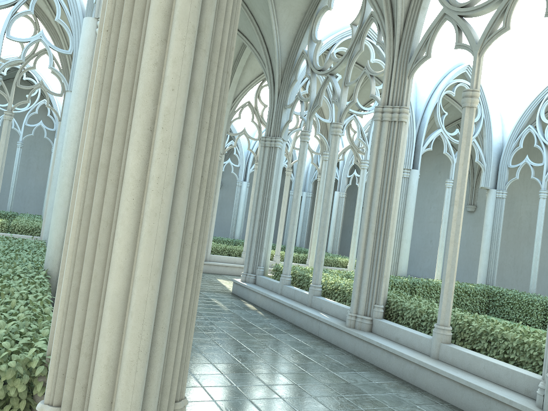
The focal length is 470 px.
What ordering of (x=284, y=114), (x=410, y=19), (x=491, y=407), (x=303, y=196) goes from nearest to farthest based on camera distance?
1. (x=491, y=407)
2. (x=410, y=19)
3. (x=284, y=114)
4. (x=303, y=196)

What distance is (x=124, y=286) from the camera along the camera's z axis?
226cm

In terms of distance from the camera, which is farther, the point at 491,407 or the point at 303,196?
the point at 303,196

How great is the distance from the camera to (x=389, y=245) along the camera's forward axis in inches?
303

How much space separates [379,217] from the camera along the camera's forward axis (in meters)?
7.81

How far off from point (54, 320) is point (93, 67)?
1471 mm

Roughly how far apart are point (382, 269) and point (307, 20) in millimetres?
6690

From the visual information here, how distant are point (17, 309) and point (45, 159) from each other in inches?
952

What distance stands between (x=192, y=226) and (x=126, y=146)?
1.72ft

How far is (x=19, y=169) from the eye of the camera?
81.7 feet

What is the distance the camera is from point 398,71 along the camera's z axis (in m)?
7.97

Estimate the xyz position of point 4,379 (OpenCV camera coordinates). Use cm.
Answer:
(-144, 93, 253)

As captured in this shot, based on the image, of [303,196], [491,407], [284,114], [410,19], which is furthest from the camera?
[303,196]

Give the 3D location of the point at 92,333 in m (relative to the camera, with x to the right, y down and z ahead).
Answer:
(-0.88, 0.62, 2.30)

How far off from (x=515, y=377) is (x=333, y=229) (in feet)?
61.0

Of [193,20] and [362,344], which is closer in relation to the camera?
[193,20]

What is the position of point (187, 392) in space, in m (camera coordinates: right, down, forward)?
(-0.89, 1.93, 4.91)

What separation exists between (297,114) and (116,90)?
10329 mm

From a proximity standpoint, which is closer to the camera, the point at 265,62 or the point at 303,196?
the point at 265,62

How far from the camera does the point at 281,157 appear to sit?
12209 millimetres

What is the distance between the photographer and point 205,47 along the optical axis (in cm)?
243

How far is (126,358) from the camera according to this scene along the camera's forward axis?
2205 mm

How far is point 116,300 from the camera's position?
226 centimetres
